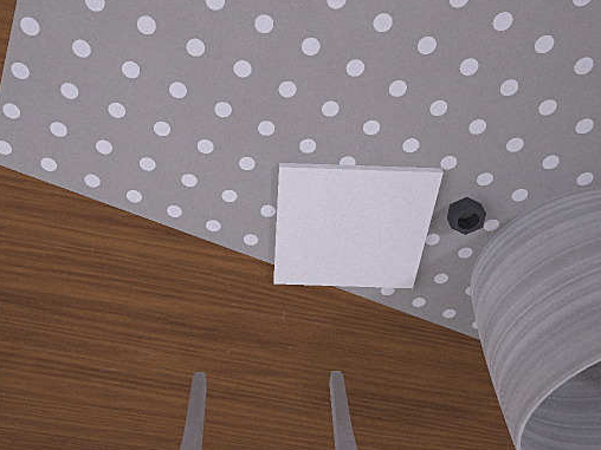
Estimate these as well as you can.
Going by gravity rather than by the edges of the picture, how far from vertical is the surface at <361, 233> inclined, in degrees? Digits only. 90
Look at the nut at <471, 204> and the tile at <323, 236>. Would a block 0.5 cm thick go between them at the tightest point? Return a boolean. true
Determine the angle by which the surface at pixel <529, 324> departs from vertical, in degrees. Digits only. 2
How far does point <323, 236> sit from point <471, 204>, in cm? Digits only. 7.6
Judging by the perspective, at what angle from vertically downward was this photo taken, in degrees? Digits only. 39
